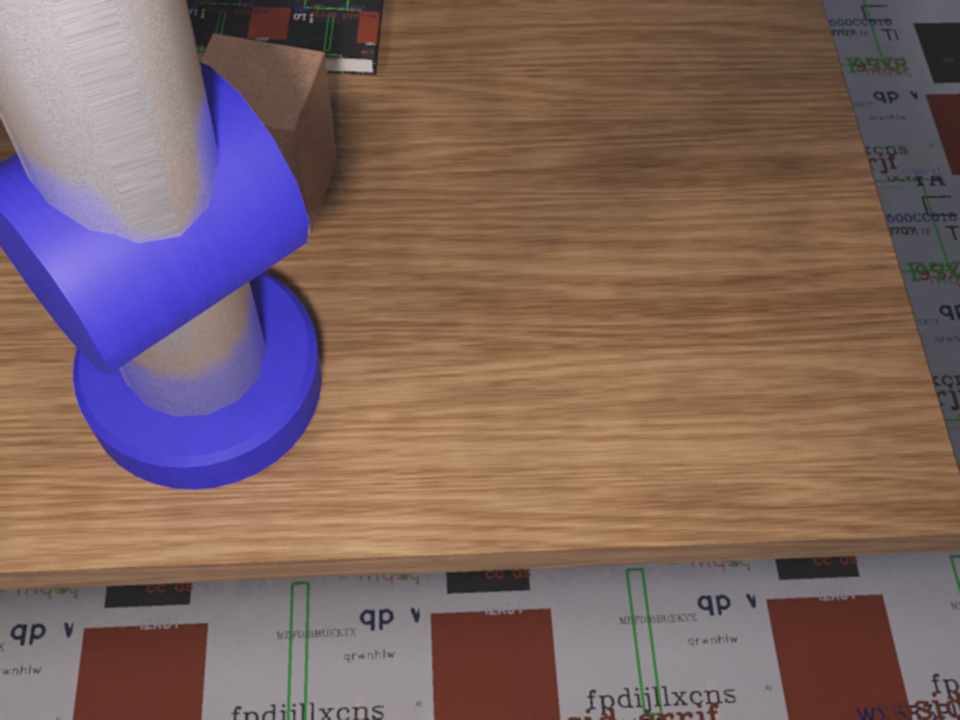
Compute the depth of the point at 235,22 in camera coordinates. I need it in inches. Number only.
29.1
distance from the point at 683,438 to the point at 121,248, in inches? Number only.
12.4
What is the distance between the point at 235,22 and the point at 209,592, measured point to point, in inches? Number only.
26.3
What's the depth to the point at 281,586, in inches? Number only.
47.5
For this photo, is the point at 121,248 or the point at 620,403 closer to the camera?
point at 121,248
Is the point at 377,43 less than 50 inches out from the lens? Yes or no?
yes
which is nearer, the point at 683,438 or the point at 209,592
point at 683,438
